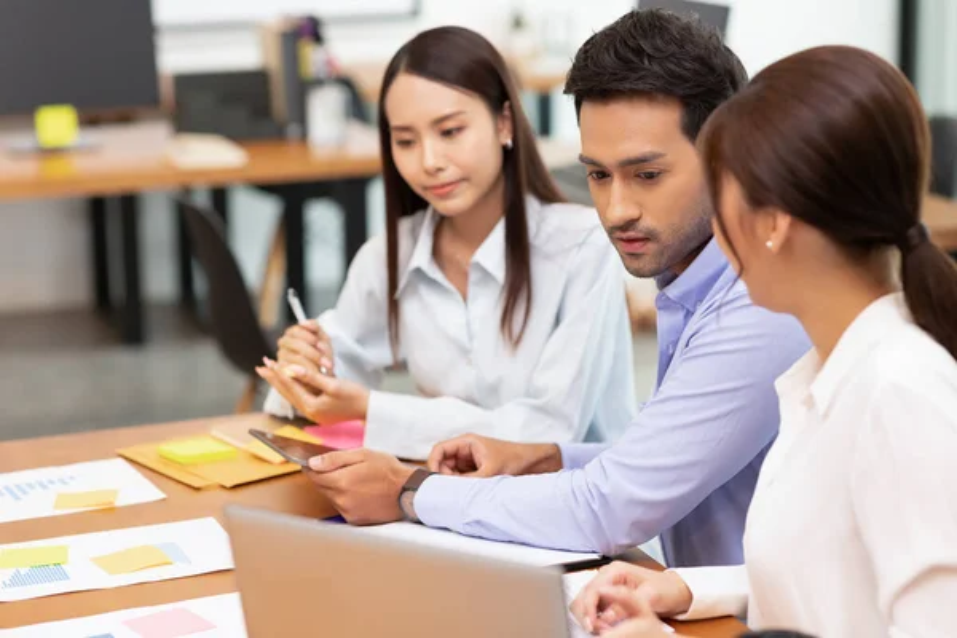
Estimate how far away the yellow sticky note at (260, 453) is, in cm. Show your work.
Edges: (245, 443), (284, 463)
True size: about 6.4 cm
Size in the image = sqrt((284 - 245)^2 + (463 - 443)^2) = 44 px
Focal length: about 1470 px
Depth = focal length * true size / size in the image = 1470 * 6.4 / 44 = 213.8 cm
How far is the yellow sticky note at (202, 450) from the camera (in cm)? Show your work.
Edges: (162, 457), (235, 447)
True size: about 10.8 cm
Size in the image = sqrt((235 - 162)^2 + (457 - 447)^2) = 74 px
Depth = focal length * true size / size in the image = 1470 * 10.8 / 74 = 214.5 cm
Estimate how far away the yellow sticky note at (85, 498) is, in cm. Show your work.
Edges: (53, 503), (117, 498)
True size: about 8.6 cm
Size in the image = sqrt((117 - 53)^2 + (503 - 498)^2) = 64 px
Depth = focal length * true size / size in the image = 1470 * 8.6 / 64 = 197.5 cm
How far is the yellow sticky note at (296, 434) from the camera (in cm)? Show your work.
Edges: (274, 430), (322, 442)
True size: about 7.5 cm
Size in the image = sqrt((322 - 274)^2 + (442 - 430)^2) = 49 px
Depth = focal length * true size / size in the image = 1470 * 7.5 / 49 = 225.0 cm
